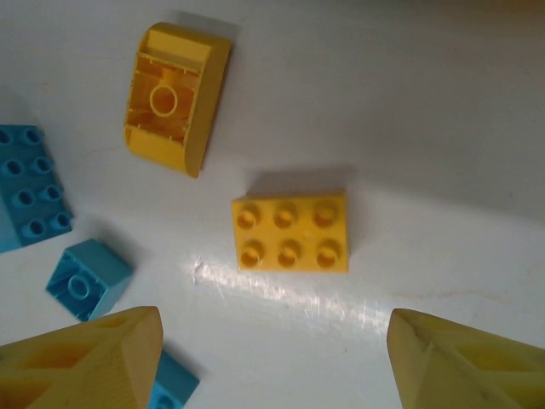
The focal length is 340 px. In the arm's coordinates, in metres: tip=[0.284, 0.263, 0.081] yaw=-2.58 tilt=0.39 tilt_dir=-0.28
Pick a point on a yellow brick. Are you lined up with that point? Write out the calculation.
Yellow brick: at (289, 232)
Going straight down, the gripper lands at: (304, 266)
Offset right in the image ≈ -0.006 m
Offset up in the image ≈ 0.015 m
Image right, in the arm's axes = (cos(yaw), sin(yaw)) = (cos(-2.58), sin(-2.58)) = (-0.846, -0.533)
Image up, in the arm's axes = (-sin(yaw), cos(yaw)) = (0.533, -0.846)
Move = offset right * image right + offset up * image up = -0.006 * (-0.846, -0.533) + 0.015 * (0.533, -0.846) = (0.013, -0.009) m
New position = tip + move = (0.284, 0.263) + (0.013, -0.009) = (0.297, 0.254) m
Distance to move = sqrt(0.013^2 + (-0.009)^2) = 0.016 m
Lined up (within 0.02 m)? 0.016 < 0.02, so yes
